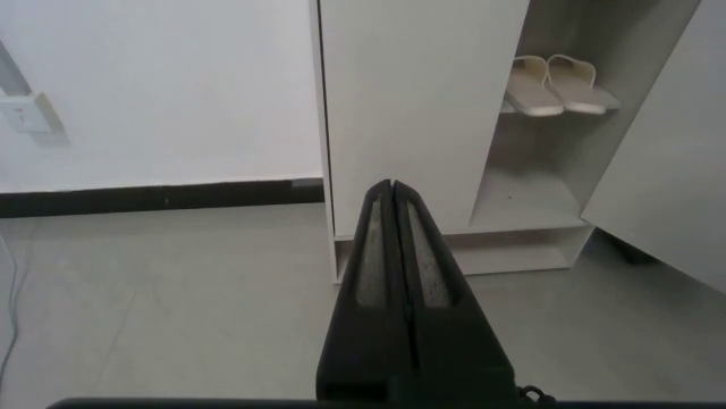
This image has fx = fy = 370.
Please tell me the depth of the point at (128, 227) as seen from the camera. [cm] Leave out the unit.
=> 96.3
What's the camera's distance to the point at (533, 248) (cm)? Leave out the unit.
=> 90.6
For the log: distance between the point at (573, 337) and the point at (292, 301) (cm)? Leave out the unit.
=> 60.0
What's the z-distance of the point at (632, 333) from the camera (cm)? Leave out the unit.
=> 77.9
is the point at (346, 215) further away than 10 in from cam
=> yes
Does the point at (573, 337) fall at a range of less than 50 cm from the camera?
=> no
